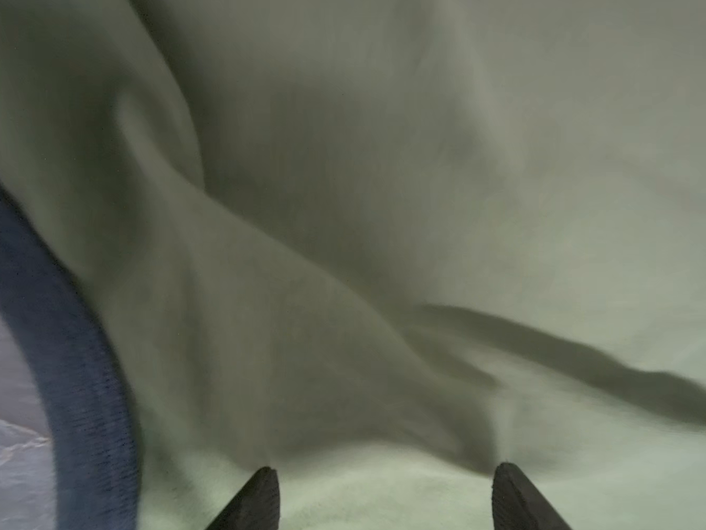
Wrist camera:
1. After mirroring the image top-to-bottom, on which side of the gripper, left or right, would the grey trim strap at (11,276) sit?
Left.
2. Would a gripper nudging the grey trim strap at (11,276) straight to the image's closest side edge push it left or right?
Left.
